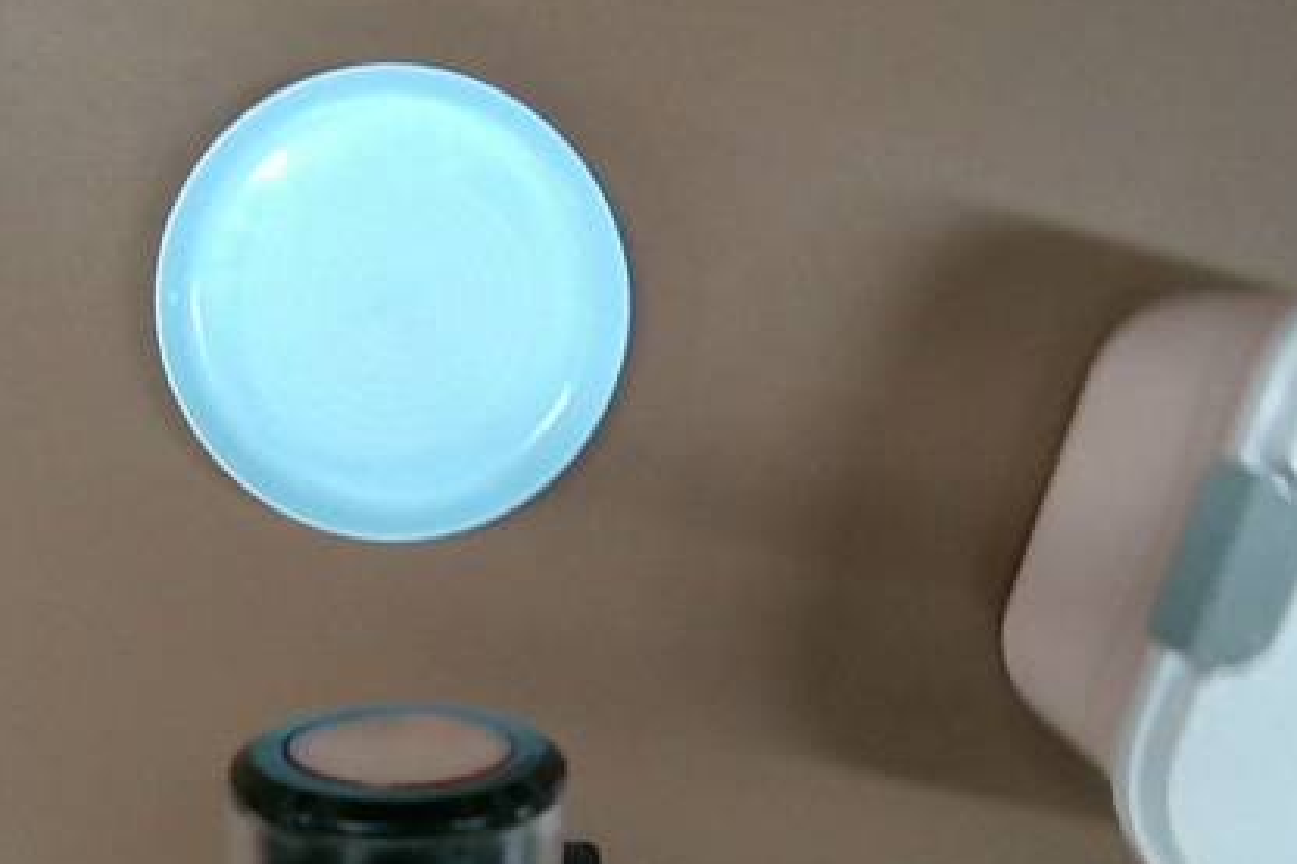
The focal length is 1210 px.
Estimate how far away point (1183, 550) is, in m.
0.396
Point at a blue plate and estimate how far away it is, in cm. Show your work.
Location: (394, 291)
Edges: (157, 302), (628, 302)
Apparent size = 628 - 157 = 471 px
True size ~ 18.5 cm
Distance from the camera = focal length * true size / apparent size = 1210 * 18.5 / 471 = 47.5 cm
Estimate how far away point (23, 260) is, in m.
0.475
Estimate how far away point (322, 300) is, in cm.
48.5
